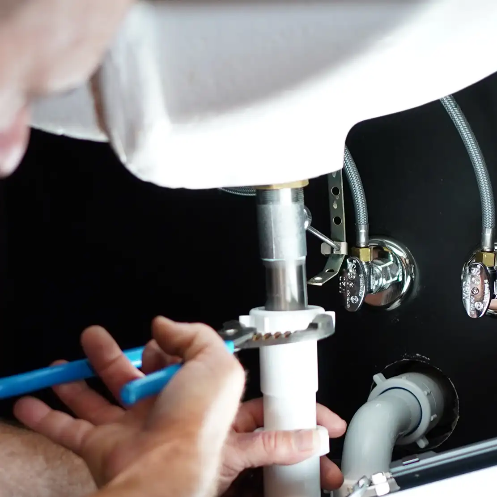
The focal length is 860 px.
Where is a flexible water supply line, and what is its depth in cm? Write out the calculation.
Location: (357, 199)
Endpoints: (346, 146), (366, 246)
Apparent span = √((366 − 346)² + (246 − 146)²) = 102 px
Physical span ≈ 10.1 cm
Depth = focal length × physical span ÷ apparent span = 860 × 10.1 ÷ 102 = 85.2 cm
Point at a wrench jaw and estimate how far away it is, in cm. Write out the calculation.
Location: (280, 338)
Endpoints: (222, 338), (334, 329)
Apparent span = √((334 − 222)² + (338 − 329)²) = 112 px
Physical span ≈ 8.5 cm
Depth = focal length × physical span ÷ apparent span = 860 × 8.5 ÷ 112 = 65.3 cm
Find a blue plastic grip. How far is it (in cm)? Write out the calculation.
Location: (153, 383)
Endpoints: (121, 398), (233, 343)
Apparent span = √((233 − 121)² + (398 − 343)²) = 125 px
Physical span ≈ 8.1 cm
Depth = focal length × physical span ÷ apparent span = 860 × 8.1 ÷ 125 = 55.7 cm
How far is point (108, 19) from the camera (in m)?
0.424
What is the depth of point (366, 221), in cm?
85.6
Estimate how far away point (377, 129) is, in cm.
86.4
